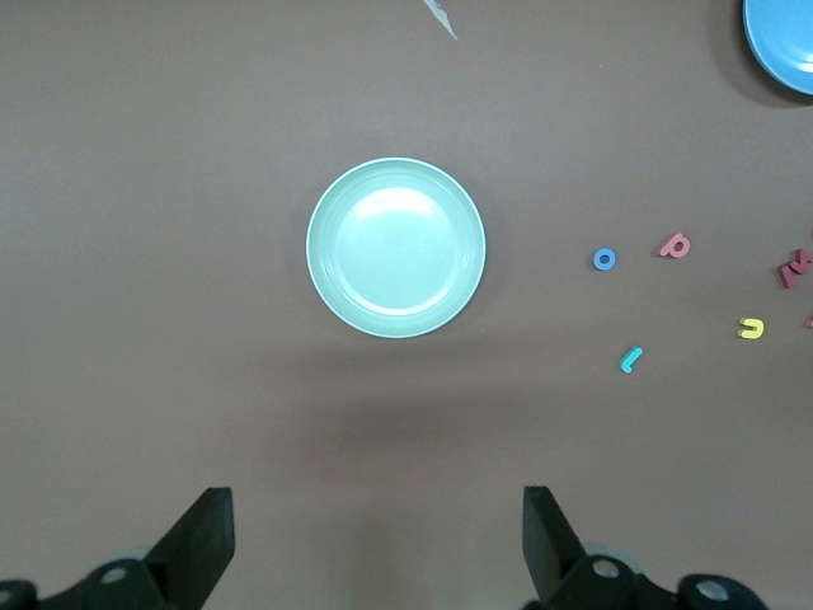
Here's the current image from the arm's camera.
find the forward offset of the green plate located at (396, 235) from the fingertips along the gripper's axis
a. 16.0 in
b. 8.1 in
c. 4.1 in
a
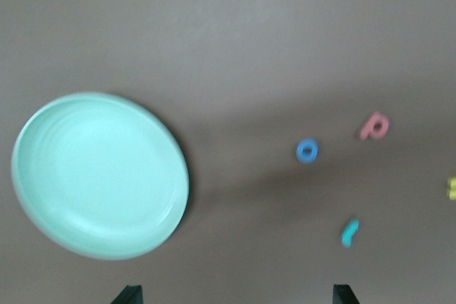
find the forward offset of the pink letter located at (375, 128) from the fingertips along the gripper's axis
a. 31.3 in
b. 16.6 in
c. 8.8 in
c
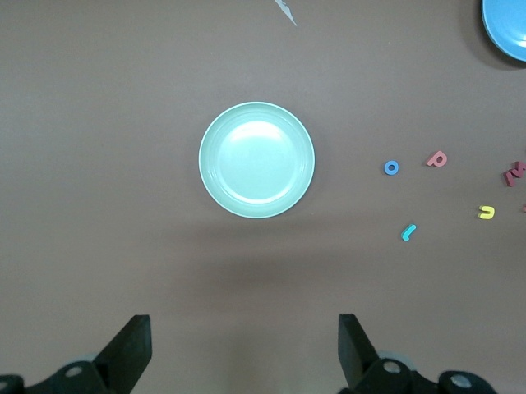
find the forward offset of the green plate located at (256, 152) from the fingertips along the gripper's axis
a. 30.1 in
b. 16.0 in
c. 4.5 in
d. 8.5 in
b
